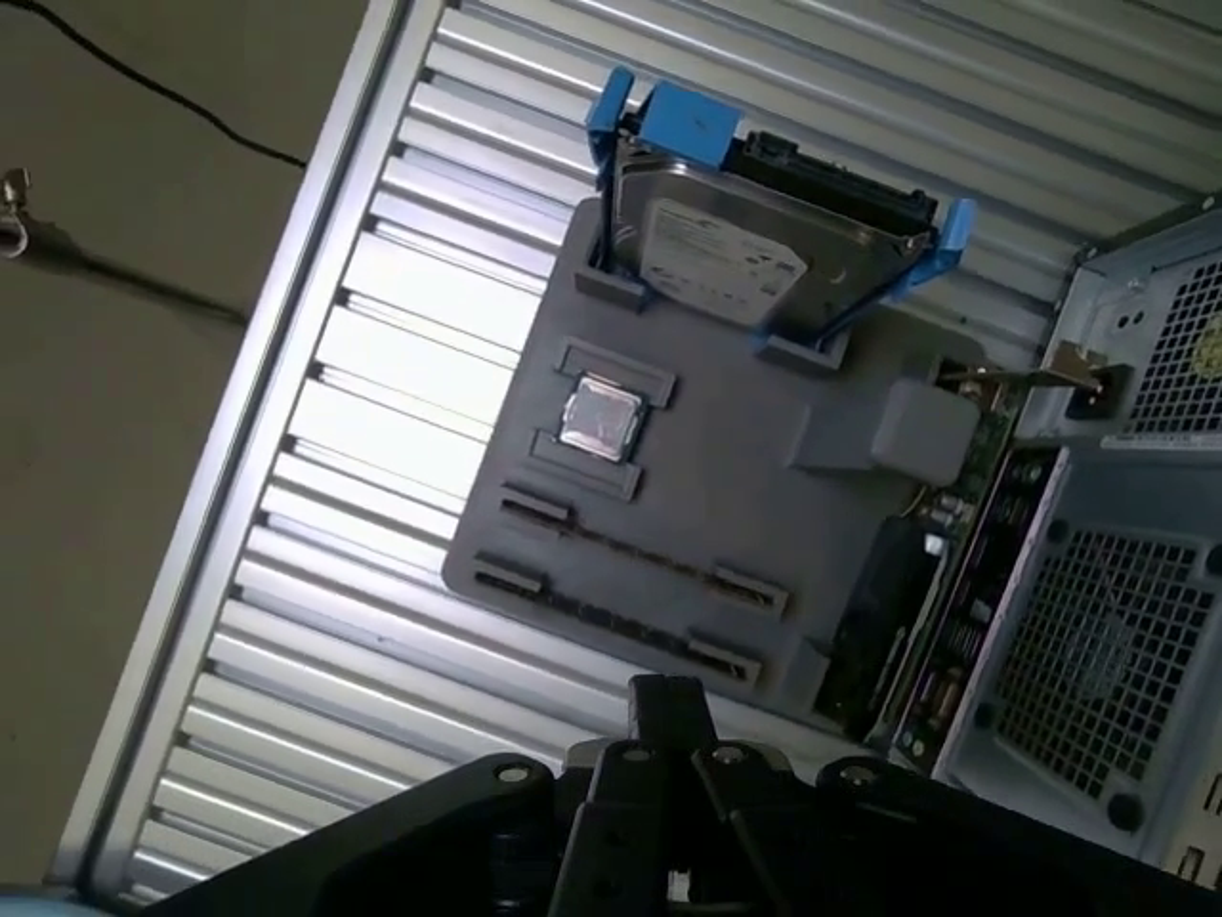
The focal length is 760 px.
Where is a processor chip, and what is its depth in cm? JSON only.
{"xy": [600, 421], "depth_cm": 35.9}
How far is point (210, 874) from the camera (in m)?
0.38
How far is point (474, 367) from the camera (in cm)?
37.6
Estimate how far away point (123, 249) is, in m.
1.16
